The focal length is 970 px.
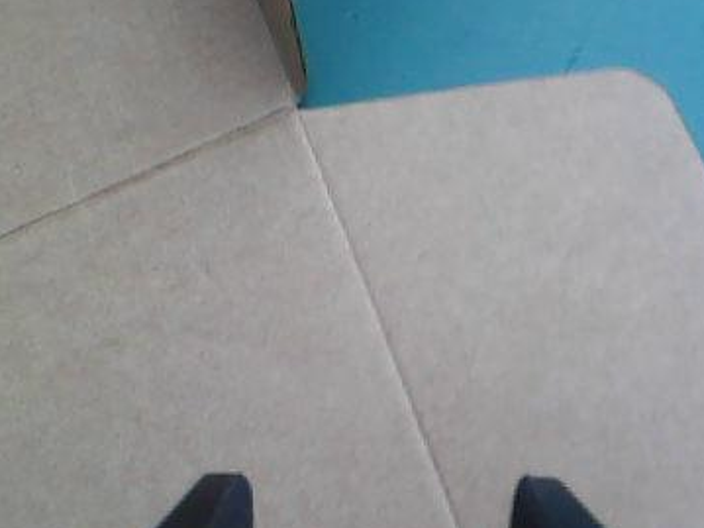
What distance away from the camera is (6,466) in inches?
10.95

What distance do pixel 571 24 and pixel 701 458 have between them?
12.6 centimetres

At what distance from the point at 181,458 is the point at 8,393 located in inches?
2.19

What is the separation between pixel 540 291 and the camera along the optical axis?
0.868ft

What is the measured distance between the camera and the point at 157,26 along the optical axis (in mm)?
299

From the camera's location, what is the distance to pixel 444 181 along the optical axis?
27.5 cm

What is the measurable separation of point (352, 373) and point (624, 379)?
0.07m

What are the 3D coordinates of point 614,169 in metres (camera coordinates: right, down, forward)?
(0.073, -0.026, 0.268)

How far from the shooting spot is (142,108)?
11.60 inches

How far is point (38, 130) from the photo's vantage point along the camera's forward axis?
29.9cm

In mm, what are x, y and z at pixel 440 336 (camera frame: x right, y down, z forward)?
(24, 20, 266)

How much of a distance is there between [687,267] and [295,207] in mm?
110

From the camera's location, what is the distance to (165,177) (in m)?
0.29

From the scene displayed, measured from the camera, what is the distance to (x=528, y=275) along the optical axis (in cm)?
26.6

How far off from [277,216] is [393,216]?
0.111ft

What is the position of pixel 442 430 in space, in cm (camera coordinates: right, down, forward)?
(2.4, 4.5, 26.1)

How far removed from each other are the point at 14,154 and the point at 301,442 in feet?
0.41

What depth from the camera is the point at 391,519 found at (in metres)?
0.26
